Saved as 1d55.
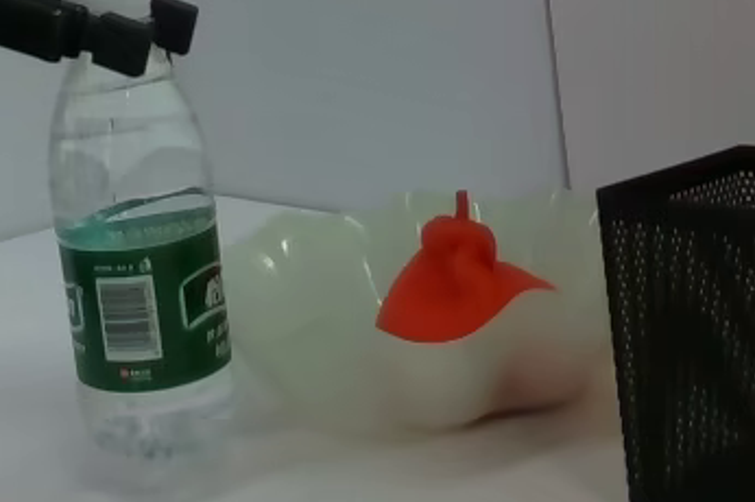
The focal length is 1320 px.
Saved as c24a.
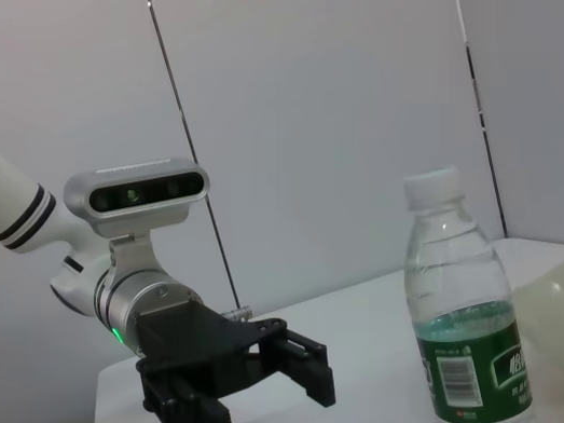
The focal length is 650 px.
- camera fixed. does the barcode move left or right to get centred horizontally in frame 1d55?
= right
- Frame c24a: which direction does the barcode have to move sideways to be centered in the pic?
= left
